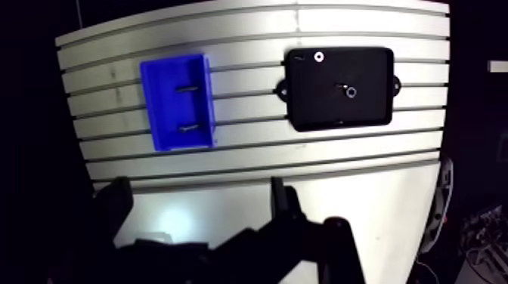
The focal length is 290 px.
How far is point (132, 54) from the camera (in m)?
0.48
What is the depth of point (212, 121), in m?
0.48
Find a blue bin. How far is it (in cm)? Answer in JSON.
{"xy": [175, 77], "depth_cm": 49.2}
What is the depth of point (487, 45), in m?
1.32
